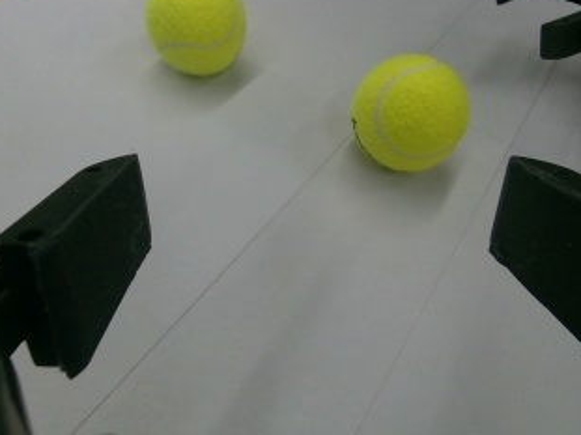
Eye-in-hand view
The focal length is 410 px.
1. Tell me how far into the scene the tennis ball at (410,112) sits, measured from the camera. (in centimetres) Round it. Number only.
21
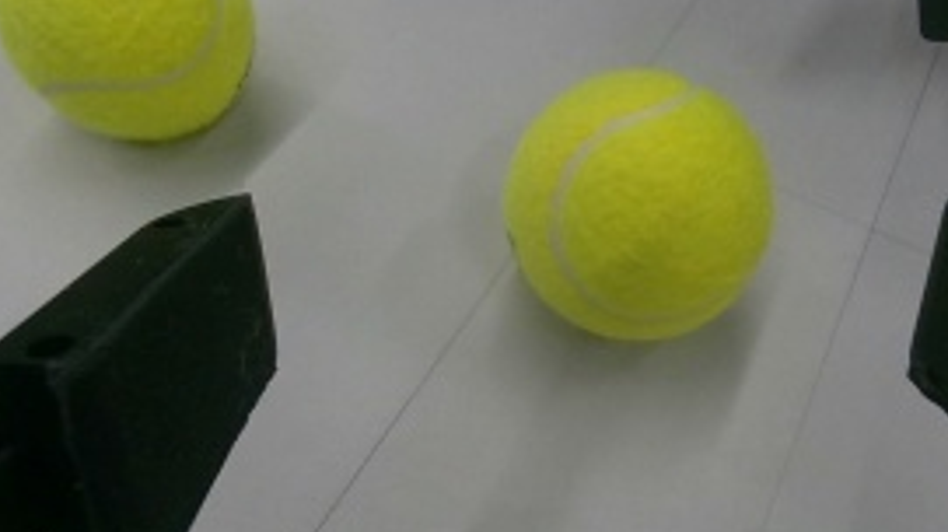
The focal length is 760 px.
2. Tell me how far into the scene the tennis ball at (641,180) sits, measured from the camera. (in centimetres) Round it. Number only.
16
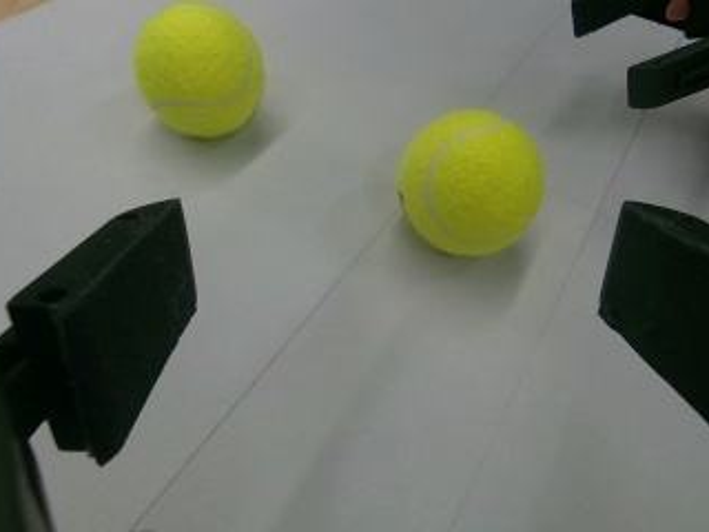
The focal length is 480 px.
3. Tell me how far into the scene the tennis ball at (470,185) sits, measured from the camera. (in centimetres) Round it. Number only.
20
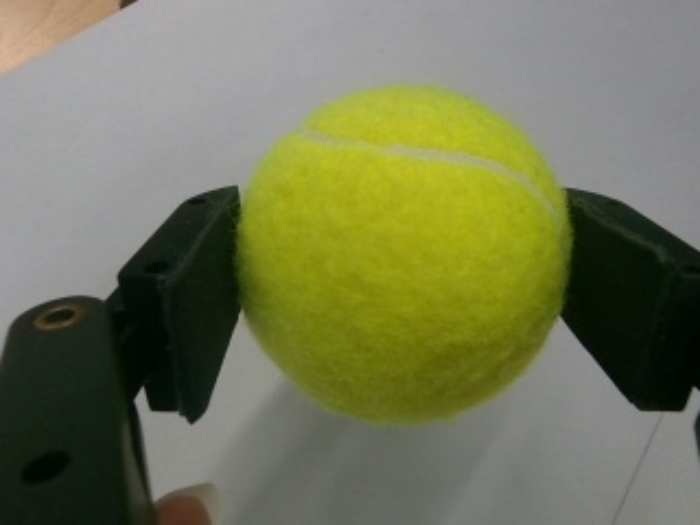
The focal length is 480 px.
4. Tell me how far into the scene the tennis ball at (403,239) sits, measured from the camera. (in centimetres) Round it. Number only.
8
